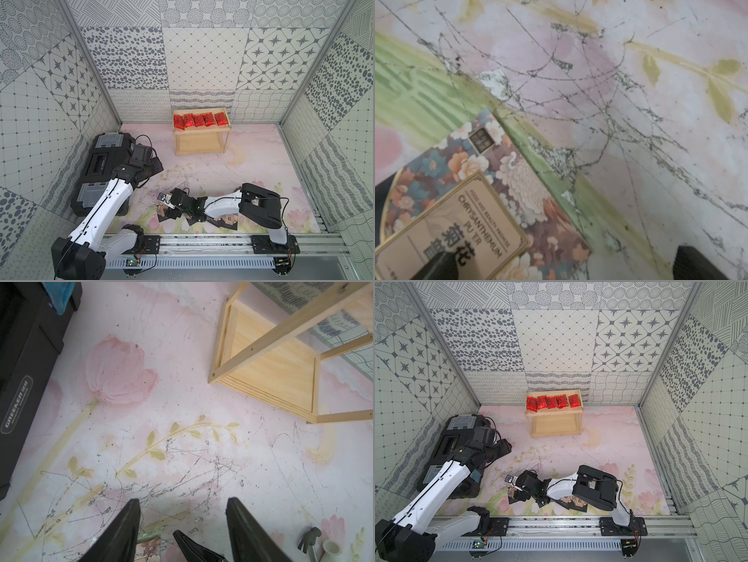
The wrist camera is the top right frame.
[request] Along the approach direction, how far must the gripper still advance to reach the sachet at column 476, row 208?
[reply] around 2 cm
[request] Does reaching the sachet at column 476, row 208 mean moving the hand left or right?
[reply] left
